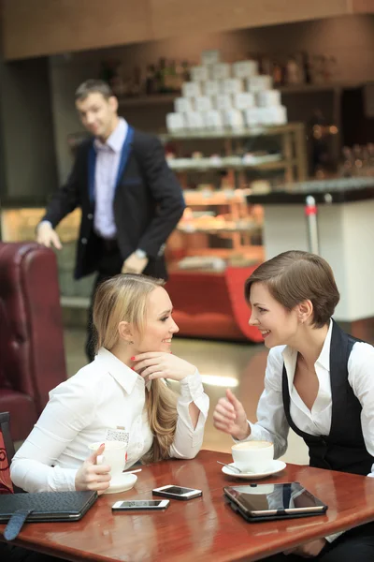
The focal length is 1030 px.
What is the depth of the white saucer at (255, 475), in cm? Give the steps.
Edge pixels: (222, 472), (285, 468)
Actual size parallel to the image plane: about 15.0 cm
Size in pixels = sqrt((285 - 222)^2 + (472 - 468)^2) = 63 px
Depth = focal length * actual size / size in pixels = 1030 * 15.0 / 63 = 245.2 cm
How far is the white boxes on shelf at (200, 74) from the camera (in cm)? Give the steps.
Edge pixels: (190, 73), (209, 73)
Actual size parallel to the image plane: about 17.0 cm
Size in pixels = 209 - 190 = 19 px
Depth = focal length * actual size / size in pixels = 1030 * 17.0 / 19 = 921.6 cm
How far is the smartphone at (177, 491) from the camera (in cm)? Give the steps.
Edge pixels: (152, 490), (201, 496)
Actual size parallel to the image plane: about 11.3 cm
Size in pixels = sqrt((201 - 152)^2 + (496 - 490)^2) = 49 px
Depth = focal length * actual size / size in pixels = 1030 * 11.3 / 49 = 237.5 cm
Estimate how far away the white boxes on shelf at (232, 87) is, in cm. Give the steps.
Edge pixels: (221, 86), (243, 86)
Actual size parallel to the image plane: about 20.1 cm
Size in pixels = 243 - 221 = 22 px
Depth = focal length * actual size / size in pixels = 1030 * 20.1 / 22 = 941.0 cm
